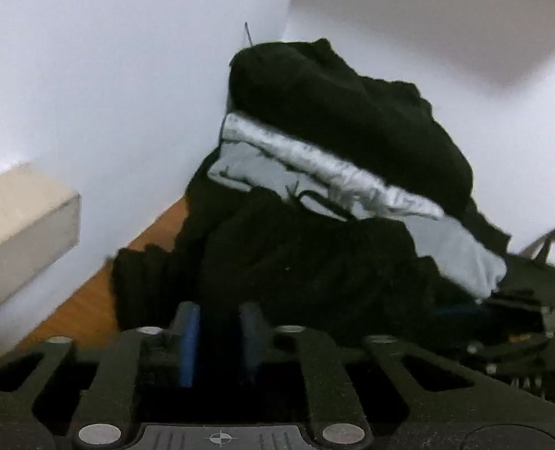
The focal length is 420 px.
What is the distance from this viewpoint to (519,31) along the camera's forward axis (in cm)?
54.2

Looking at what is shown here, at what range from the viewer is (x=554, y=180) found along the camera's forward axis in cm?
63.8

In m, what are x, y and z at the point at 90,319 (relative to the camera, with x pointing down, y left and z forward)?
(0.062, 0.118, 0.244)

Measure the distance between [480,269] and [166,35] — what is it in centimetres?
37.5

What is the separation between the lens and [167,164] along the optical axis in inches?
13.63

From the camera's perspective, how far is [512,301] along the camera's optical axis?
0.31 m

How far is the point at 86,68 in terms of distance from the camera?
0.18 metres

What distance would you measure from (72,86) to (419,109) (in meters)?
0.45

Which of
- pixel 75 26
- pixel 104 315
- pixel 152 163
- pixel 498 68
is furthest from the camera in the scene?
pixel 498 68

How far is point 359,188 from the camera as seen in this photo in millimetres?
451

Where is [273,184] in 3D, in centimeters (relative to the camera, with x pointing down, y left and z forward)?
(-4.0, 0.4, 41.4)

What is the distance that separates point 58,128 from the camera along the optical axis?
17.8 cm

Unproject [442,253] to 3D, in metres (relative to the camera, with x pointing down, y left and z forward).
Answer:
(0.030, -0.174, 0.413)

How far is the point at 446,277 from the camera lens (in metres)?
0.40

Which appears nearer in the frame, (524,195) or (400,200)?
(400,200)

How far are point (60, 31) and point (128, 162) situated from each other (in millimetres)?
129

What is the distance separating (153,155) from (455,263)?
0.31 metres

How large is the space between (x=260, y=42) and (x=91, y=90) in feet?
1.13

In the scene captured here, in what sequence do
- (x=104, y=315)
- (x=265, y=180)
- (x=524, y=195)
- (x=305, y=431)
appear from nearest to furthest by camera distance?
(x=305, y=431)
(x=104, y=315)
(x=265, y=180)
(x=524, y=195)

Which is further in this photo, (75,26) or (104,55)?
(104,55)

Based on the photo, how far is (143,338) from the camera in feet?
0.32

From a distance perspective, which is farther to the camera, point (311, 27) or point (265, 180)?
point (311, 27)

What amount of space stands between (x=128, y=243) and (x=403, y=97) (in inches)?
16.97
